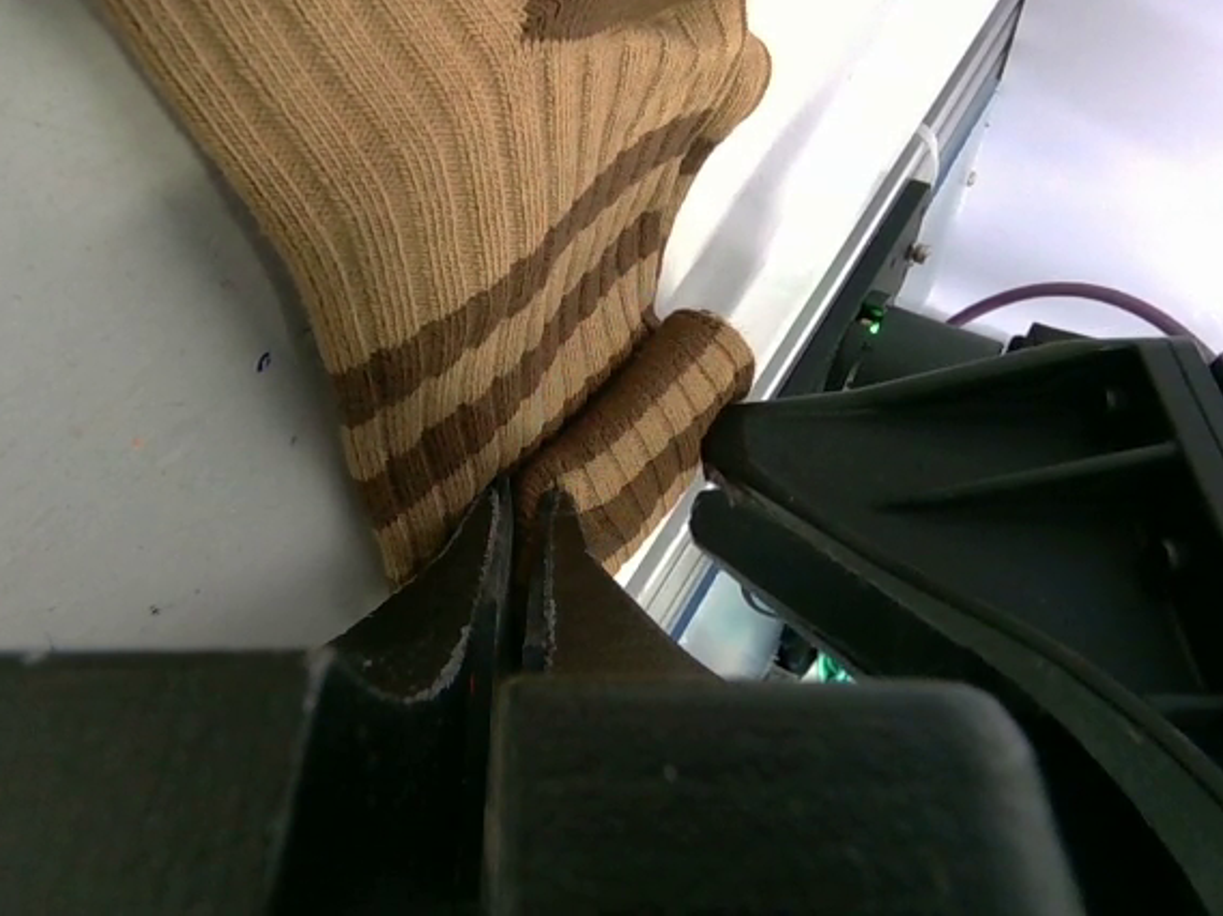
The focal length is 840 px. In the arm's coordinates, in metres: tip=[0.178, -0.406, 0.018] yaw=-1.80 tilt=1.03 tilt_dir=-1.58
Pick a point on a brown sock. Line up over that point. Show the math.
Brown sock: at (463, 207)
Spot straight below the gripper: (492, 486)
Error right in the picture ≈ -0.016 m
Error up in the picture ≈ 0.066 m
Picture right, in the arm's axes = (cos(yaw), sin(yaw)) = (cos(-1.80), sin(-1.80)) = (-0.227, -0.974)
Picture up, in the arm's axes = (-sin(yaw), cos(yaw)) = (0.974, -0.227)
Move = error right * picture right + error up * picture up = -0.016 * (-0.227, -0.974) + 0.066 * (0.974, -0.227) = (0.068, 0.001) m
Target = tip + move = (0.178, -0.406) + (0.068, 0.001) = (0.246, -0.405) m
Distance to move = sqrt(0.068^2 + 0.001^2) = 0.068 m
Lined up before moving (within 0.02 m)? 0.068 >= 0.02, so no
